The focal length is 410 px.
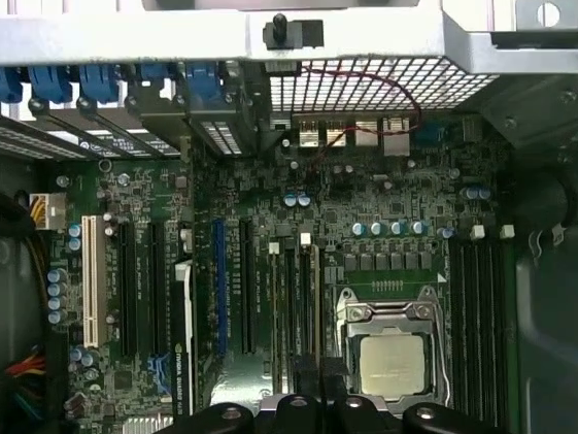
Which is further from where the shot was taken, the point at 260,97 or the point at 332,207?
the point at 332,207

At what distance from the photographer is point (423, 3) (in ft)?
1.008

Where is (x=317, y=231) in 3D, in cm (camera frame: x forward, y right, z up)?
(28.1, 2.0, -1.0)

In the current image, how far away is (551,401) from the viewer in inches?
9.91

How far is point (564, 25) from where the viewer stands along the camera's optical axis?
0.150 meters

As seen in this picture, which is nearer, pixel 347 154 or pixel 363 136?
pixel 363 136

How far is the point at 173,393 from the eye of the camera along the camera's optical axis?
8.25 inches

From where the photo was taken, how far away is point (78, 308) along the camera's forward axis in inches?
10.88

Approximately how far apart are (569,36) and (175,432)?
7.35 inches

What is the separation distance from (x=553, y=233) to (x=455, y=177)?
70mm

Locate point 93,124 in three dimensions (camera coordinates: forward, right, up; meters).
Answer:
(0.193, -0.093, 0.044)

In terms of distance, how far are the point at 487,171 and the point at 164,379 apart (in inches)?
10.41

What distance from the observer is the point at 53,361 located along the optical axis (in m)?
0.258

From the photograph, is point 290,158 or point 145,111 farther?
point 290,158

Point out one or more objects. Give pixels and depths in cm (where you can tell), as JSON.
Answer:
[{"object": "stick", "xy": [317, 305]}, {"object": "socket", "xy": [391, 361], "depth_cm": 27.2}]

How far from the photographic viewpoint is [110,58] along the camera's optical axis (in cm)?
13.1

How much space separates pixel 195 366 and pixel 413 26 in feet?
0.595

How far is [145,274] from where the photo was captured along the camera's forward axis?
0.913 ft
